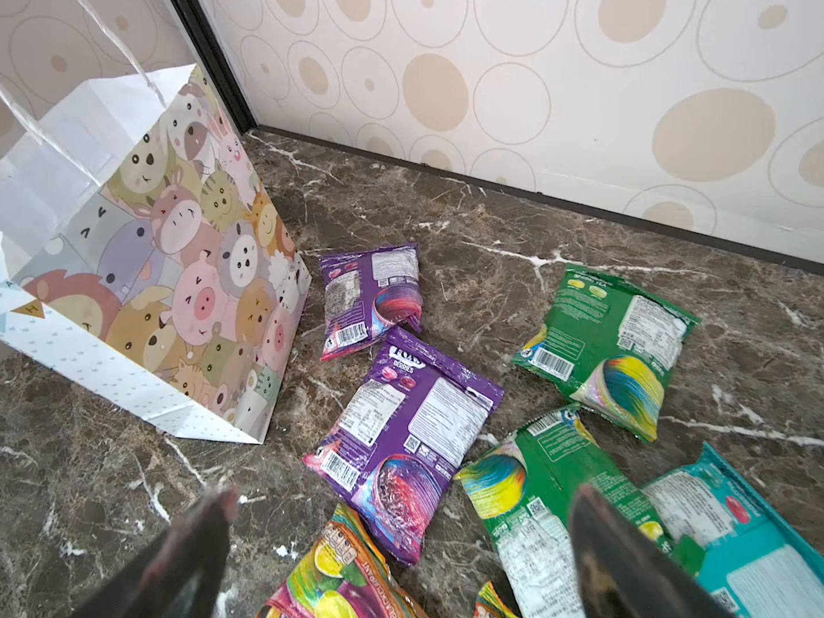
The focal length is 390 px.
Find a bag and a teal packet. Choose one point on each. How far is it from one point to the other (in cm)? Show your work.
Bag: pixel (115, 253), depth ≈ 24.5 cm
Teal packet: pixel (767, 577), depth ≈ 26.5 cm
Gap across the image ≈ 48.2 cm
Depth gap = 26.5 - 24.5 = 2.0 cm
Straight-line distance = √(gap across the image² + depth gap²) = √(48.2² + 2.0²) = 48.2 cm
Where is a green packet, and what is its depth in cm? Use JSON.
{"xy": [603, 348], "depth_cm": 37.4}
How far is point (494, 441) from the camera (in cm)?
37.4
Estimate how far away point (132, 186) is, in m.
0.255
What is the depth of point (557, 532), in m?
0.288
